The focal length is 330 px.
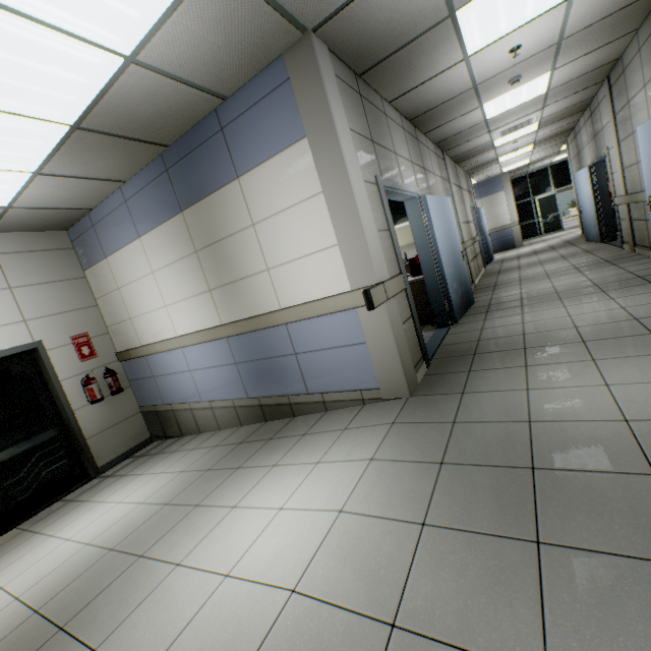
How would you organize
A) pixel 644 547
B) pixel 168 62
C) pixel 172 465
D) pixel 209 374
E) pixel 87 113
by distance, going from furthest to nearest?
pixel 209 374, pixel 172 465, pixel 87 113, pixel 168 62, pixel 644 547

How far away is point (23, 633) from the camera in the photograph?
205 cm

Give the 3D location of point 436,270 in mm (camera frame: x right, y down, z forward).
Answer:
(1719, -856, 5023)

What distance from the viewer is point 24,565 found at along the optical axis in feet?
9.95

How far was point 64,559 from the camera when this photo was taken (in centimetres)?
280

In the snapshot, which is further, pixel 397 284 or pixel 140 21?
pixel 397 284

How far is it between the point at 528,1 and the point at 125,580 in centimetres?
592

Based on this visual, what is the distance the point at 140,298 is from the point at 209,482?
311 cm

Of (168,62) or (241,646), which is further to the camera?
(168,62)

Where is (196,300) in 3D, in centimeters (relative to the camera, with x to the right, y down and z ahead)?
(-171, -33, 432)

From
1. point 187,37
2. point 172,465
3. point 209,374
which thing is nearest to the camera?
point 187,37

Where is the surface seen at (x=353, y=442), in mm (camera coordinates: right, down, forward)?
(233, 980, 2715)

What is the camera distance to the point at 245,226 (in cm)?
358

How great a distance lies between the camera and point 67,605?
214cm

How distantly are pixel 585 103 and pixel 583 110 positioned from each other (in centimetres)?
72

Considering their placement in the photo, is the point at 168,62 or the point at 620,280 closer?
the point at 168,62

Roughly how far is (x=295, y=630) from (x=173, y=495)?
2312 millimetres

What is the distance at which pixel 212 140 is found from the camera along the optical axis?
3.48 metres

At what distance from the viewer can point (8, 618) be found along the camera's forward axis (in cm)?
227

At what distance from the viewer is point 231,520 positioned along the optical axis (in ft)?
7.65

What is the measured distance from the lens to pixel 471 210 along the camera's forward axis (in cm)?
1049

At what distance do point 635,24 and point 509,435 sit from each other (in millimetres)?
5904

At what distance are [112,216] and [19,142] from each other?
5.87 ft
